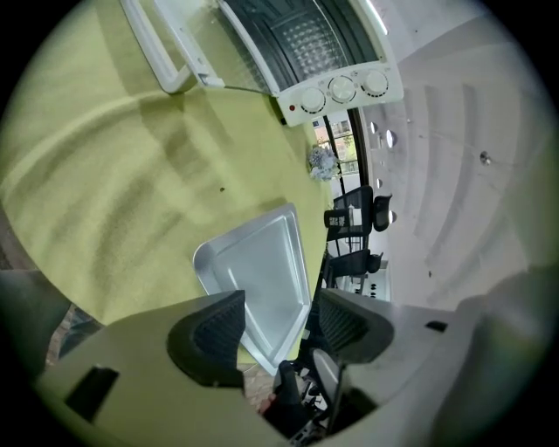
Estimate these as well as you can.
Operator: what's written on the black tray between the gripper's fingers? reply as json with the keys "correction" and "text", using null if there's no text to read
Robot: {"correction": "the tray is silver-grey, not black", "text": null}
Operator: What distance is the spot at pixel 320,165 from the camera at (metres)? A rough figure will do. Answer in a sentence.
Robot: The image puts the spot at pixel 320,165 at a depth of 0.41 m.
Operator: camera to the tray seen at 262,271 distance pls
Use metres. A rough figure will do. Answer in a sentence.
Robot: The scene depth at the tray seen at 262,271 is 0.21 m.
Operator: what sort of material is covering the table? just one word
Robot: cloth
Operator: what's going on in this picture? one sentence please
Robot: a gripper is holding or reaching for a shiny metal tray on a cloth-covered table, with a white toaster oven standing open nearby and office chairs in the background.
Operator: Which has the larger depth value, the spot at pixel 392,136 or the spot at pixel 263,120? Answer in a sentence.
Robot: Out of the spot at pixel 392,136 and the spot at pixel 263,120, the one further from the camera is the spot at pixel 392,136.
